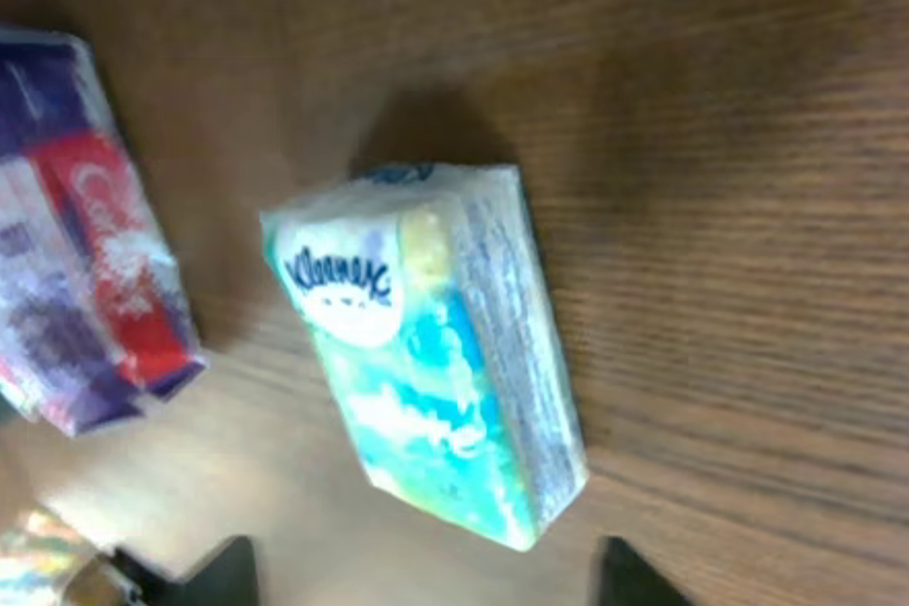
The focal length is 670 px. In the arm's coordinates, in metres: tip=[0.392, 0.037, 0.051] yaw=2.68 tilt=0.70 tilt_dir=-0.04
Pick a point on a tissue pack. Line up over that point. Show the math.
Tissue pack: at (425, 351)
Spot straight below the gripper: (605, 352)
Offset right in the picture ~ -0.023 m
Offset up in the picture ~ 0.006 m
Picture right, in the arm's axes = (cos(yaw), sin(yaw)) = (cos(2.68), sin(2.68)) = (-0.895, 0.445)
Picture up, in the arm's axes = (-sin(yaw), cos(yaw)) = (-0.445, -0.895)
Move = offset right * picture right + offset up * picture up = -0.023 * (-0.895, 0.445) + 0.006 * (-0.445, -0.895) = (0.018, -0.016) m
Goal = tip + move = (0.392, 0.037) + (0.018, -0.016) = (0.410, 0.021) m
Distance to move = sqrt(0.018**2 + (-0.016)**2) = 0.024 m
Already lined up (within 0.02 m)? 0.024 >= 0.02, so no
